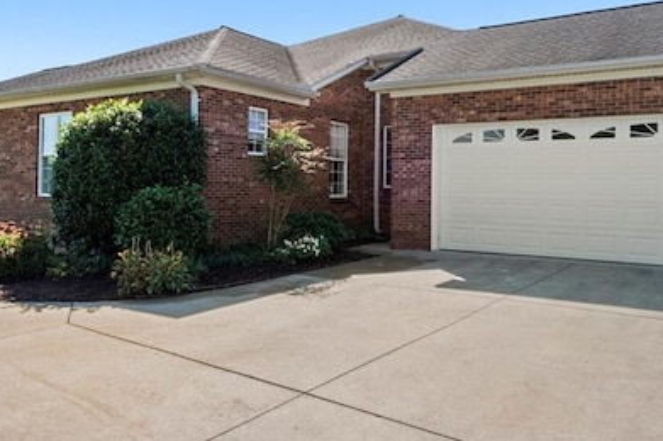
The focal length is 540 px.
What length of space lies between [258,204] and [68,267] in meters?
3.84

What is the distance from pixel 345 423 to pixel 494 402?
3.61 feet

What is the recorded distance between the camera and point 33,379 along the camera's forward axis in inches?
184

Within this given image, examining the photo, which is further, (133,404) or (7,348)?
(7,348)

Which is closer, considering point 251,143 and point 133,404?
point 133,404

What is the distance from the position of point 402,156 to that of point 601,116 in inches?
166

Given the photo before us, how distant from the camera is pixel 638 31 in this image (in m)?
9.98

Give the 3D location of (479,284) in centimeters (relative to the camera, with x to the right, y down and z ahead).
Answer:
(226, 95, 809)

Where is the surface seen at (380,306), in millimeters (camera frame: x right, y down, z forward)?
(647, 1080, 6946)

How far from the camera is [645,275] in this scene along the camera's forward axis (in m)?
8.32

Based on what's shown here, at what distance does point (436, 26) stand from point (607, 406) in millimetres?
17246

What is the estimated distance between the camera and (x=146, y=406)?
4032 mm

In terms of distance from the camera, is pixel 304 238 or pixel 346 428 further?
pixel 304 238

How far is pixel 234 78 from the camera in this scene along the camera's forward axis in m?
10.7

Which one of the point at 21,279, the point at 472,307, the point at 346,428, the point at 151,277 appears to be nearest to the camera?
the point at 346,428

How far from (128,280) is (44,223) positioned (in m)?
6.83

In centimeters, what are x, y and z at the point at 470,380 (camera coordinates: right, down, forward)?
(112, 127, 432)

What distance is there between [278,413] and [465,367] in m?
1.70

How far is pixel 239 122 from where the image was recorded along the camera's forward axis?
11.3 metres

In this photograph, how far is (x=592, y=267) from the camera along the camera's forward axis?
920 cm

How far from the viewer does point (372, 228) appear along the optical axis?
15182 millimetres

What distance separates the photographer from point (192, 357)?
16.8 ft

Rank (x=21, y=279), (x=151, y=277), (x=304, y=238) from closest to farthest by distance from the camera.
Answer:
(x=151, y=277)
(x=21, y=279)
(x=304, y=238)
